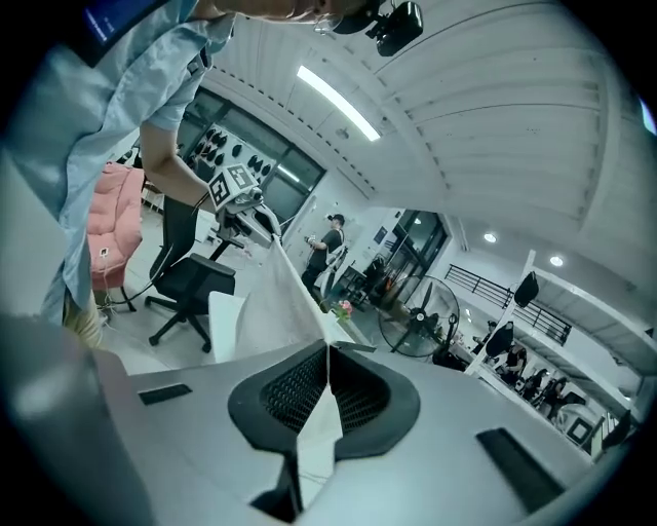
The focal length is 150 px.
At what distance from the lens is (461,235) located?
546.3cm

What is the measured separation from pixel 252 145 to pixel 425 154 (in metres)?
3.15

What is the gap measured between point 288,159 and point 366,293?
4.06m

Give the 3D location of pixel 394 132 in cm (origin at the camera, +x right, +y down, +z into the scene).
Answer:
(85.9, -175.8, 158.2)

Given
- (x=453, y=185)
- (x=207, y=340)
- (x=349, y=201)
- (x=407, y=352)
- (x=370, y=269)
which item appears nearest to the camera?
(x=207, y=340)

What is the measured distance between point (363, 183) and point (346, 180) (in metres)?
0.43

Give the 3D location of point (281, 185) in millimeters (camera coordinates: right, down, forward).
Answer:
(-1028, -1726, 3055)

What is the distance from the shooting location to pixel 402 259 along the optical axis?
5321mm

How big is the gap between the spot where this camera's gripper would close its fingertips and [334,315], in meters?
0.75

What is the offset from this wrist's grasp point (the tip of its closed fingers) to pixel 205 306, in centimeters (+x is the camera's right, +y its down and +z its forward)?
(-70.4, 18.4, 63.2)

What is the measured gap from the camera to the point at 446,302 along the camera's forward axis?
125.0cm

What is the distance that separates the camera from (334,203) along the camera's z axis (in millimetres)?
2893

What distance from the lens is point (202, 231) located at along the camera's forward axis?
7.290 feet

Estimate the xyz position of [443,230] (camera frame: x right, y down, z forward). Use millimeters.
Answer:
(5103, -1551, 5919)

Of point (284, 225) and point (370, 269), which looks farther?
point (370, 269)

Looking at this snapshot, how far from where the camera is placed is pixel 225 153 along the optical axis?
7.715 ft

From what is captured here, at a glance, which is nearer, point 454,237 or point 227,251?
point 227,251

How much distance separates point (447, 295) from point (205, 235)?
3526 mm

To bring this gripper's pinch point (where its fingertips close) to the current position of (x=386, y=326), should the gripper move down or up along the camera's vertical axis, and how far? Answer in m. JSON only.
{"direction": "down", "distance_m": 0.541}

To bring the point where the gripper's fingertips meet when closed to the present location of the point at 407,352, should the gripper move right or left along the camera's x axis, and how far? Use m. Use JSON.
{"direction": "right", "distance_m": 0.757}

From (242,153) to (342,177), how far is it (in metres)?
2.18

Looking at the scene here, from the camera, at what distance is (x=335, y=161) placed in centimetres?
293.1

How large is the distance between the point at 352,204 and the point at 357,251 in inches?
46.44

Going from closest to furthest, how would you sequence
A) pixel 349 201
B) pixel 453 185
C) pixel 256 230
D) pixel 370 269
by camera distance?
1. pixel 256 230
2. pixel 453 185
3. pixel 349 201
4. pixel 370 269

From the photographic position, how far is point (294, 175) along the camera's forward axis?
3.08 meters

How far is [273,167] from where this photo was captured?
286.2 centimetres

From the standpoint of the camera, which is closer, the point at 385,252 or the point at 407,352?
the point at 407,352
